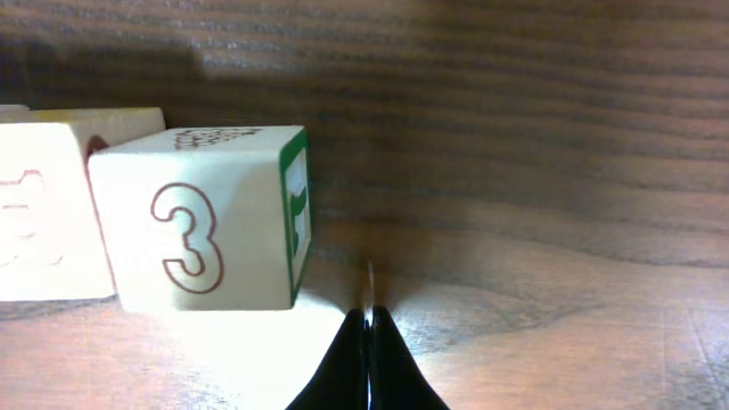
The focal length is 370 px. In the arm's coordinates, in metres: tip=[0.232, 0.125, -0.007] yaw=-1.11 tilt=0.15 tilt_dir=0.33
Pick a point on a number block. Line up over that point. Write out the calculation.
Number block: at (199, 234)
Going straight down, the gripper lands at: (360, 323)
Offset right in the image ~ -0.026 m
Offset up in the image ~ 0.038 m
Image right, in the arm's axes = (cos(yaw), sin(yaw)) = (cos(-1.11), sin(-1.11)) = (0.445, -0.896)
Image up, in the arm's axes = (-sin(yaw), cos(yaw)) = (0.896, 0.445)
Move = offset right * image right + offset up * image up = -0.026 * (0.445, -0.896) + 0.038 * (0.896, 0.445) = (0.022, 0.040) m
Goal = tip + move = (0.232, 0.125) + (0.022, 0.040) = (0.254, 0.165) m
Length of the move = sqrt(0.022**2 + 0.040**2) = 0.046 m
Lined up before the move (within 0.02 m)? 0.046 >= 0.02, so no
